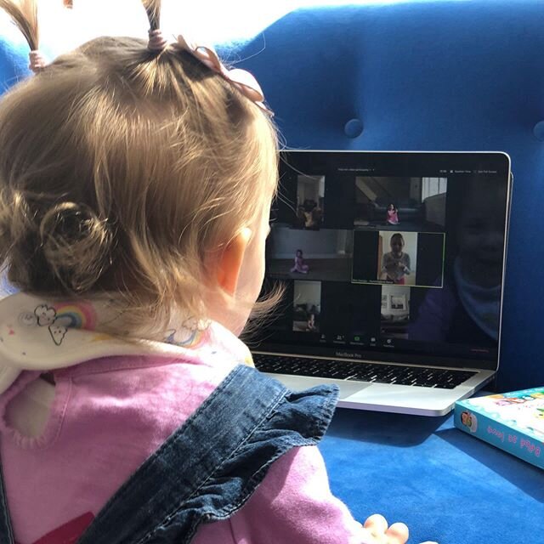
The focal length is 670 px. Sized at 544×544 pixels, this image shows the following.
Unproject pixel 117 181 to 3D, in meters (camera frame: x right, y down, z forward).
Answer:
(-0.10, -0.06, 0.45)

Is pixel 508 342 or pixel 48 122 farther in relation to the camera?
pixel 508 342

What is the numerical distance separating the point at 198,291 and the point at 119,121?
0.13 m

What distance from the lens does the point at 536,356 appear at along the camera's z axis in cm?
93

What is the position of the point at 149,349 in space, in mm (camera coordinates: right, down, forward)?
(-81, 51, 442)

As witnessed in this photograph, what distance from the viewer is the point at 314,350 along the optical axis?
0.97 m

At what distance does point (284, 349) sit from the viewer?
3.25ft

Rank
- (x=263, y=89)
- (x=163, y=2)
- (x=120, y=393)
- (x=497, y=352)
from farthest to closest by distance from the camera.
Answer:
1. (x=263, y=89)
2. (x=497, y=352)
3. (x=163, y=2)
4. (x=120, y=393)

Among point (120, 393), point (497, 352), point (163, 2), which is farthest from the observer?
point (497, 352)

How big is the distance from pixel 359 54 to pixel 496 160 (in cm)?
30

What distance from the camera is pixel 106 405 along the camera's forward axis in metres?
0.42

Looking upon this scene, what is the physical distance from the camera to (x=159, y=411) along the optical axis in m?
0.43

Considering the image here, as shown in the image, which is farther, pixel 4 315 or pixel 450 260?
pixel 450 260

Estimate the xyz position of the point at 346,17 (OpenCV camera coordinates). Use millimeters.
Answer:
(115, -392, 1034)

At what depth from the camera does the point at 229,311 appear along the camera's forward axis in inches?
21.8

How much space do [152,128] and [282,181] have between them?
53cm

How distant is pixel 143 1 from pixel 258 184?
0.16 meters

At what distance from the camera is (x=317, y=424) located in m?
0.46

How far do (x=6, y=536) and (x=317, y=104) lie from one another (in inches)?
31.7

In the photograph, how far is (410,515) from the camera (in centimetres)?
55

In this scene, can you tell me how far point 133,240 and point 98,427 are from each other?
12 cm

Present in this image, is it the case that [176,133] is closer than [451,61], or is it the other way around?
[176,133]

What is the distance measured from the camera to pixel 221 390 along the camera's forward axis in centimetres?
44
